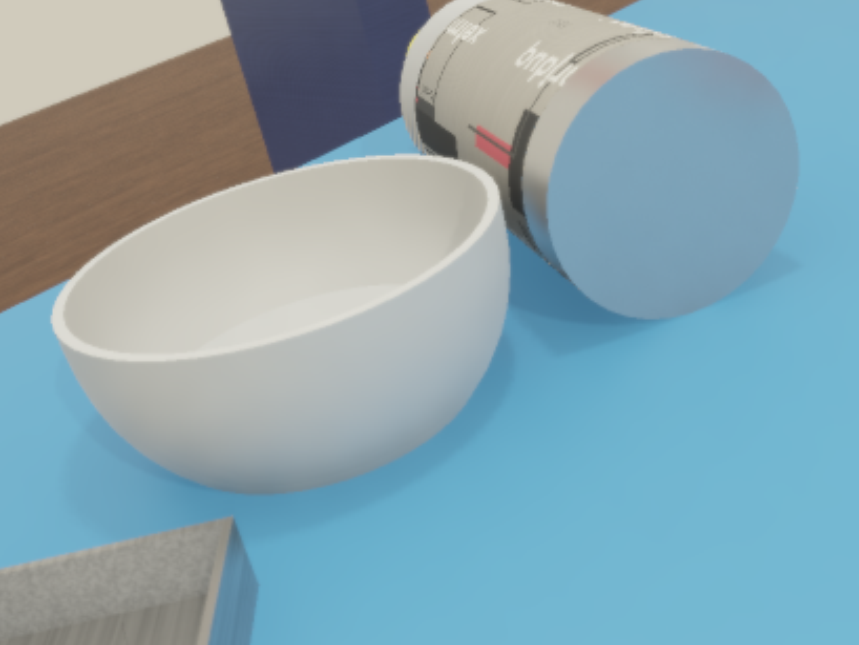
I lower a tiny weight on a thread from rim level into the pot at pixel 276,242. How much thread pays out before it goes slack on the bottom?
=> 3 cm
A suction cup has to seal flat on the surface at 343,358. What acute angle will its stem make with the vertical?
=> 87°
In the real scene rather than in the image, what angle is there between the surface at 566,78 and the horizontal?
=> 29°
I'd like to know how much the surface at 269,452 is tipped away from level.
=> 69°
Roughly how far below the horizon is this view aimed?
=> 26°
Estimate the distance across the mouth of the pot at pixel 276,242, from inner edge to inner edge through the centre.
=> 10 cm
